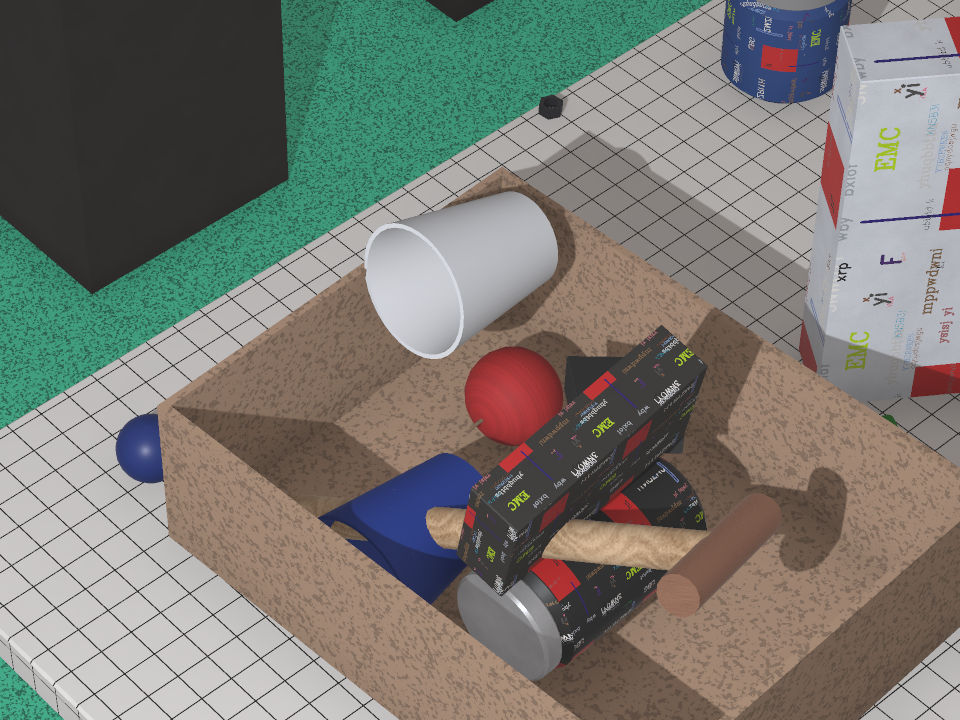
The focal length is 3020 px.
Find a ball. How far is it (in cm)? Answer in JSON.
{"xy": [141, 449], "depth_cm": 189.7}
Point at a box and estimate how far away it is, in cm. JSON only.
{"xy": [580, 459], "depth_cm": 171.5}
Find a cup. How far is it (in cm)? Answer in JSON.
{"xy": [479, 262], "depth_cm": 184.9}
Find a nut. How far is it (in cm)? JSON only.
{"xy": [550, 103], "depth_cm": 218.4}
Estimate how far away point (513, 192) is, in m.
1.911
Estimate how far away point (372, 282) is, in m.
1.899
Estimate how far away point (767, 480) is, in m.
1.925
